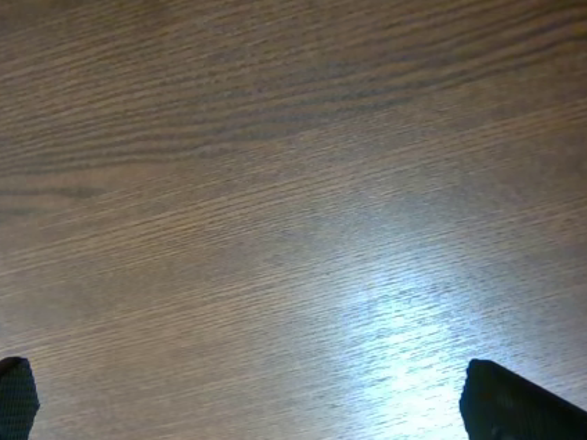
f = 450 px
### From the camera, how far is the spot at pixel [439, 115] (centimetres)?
23.3

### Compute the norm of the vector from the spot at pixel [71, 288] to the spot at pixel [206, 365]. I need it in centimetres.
8.9

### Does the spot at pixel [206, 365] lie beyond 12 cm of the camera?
Yes

